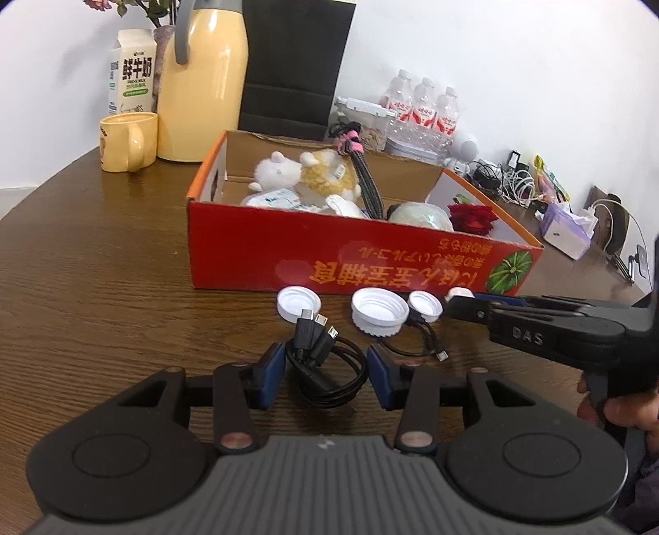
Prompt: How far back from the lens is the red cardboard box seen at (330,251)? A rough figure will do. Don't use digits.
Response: two hundred thirteen millimetres

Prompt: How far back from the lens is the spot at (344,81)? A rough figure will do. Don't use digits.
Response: five hundred ninety-nine millimetres

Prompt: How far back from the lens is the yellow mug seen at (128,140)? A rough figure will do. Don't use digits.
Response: three hundred fifteen millimetres

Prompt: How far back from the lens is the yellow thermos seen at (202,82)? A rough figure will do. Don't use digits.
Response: three hundred fifty-five millimetres

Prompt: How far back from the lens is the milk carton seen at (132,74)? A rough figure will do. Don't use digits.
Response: three hundred seventy millimetres

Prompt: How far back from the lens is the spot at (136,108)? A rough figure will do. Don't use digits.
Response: four hundred twenty millimetres

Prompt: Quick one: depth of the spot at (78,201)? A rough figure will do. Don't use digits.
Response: two hundred seventy-nine millimetres

